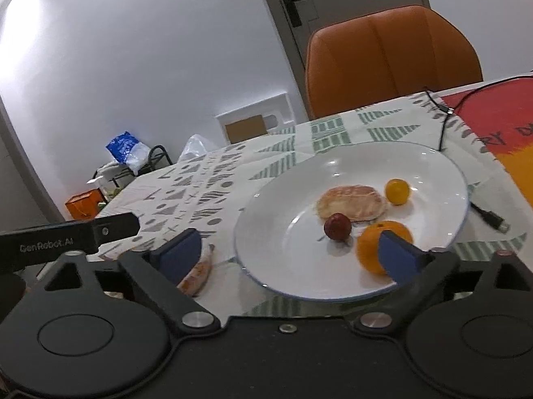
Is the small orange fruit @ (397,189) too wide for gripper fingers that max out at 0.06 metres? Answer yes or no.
no

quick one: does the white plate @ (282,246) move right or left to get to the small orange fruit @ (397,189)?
right

